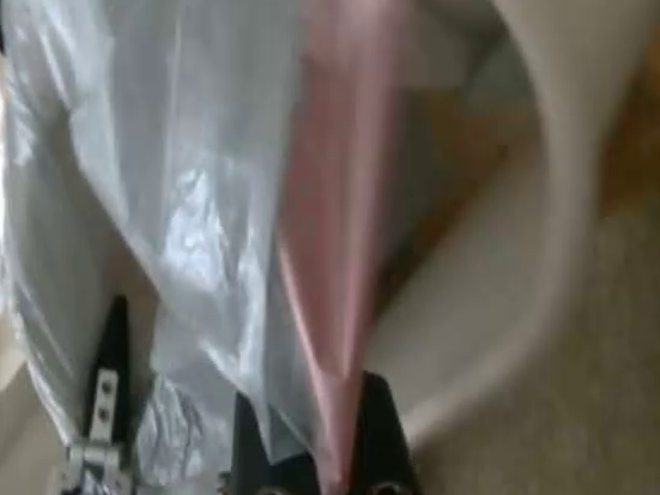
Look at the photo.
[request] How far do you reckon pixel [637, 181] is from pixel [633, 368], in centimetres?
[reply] Straight line: 13.1 cm.
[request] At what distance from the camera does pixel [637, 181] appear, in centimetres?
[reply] Pixel [637, 181] sits about 57.9 cm away.
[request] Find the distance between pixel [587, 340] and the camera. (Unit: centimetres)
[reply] Looks like 60.7 cm.
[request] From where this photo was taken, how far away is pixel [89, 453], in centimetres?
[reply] About 22.7 cm.
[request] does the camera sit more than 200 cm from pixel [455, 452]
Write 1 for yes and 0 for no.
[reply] 0
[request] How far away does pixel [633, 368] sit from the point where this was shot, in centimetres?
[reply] Somewhere near 56.6 cm.
